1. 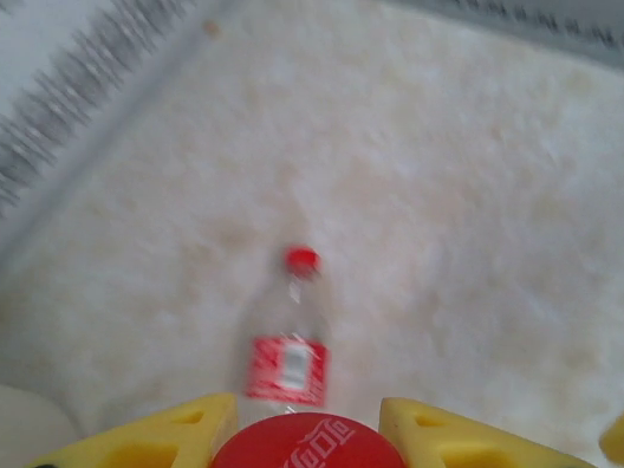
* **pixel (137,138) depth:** 55.4 cm
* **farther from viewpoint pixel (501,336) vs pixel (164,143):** pixel (164,143)
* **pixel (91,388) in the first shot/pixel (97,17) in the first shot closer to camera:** pixel (91,388) in the first shot
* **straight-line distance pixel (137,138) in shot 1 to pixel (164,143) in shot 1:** 4.0 cm
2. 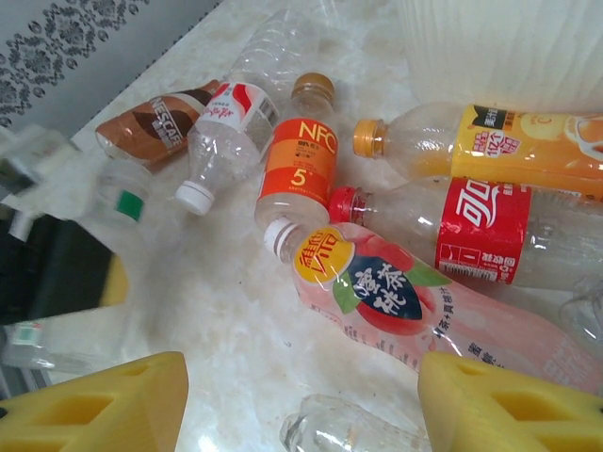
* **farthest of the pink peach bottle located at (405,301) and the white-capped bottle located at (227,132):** the white-capped bottle
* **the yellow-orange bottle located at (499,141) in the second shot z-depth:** 23.5 cm
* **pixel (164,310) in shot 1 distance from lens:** 44.8 cm
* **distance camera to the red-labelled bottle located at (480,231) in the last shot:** 21.2 cm
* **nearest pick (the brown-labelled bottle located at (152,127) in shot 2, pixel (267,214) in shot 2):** pixel (267,214) in shot 2
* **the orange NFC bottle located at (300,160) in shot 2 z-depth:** 27.9 cm
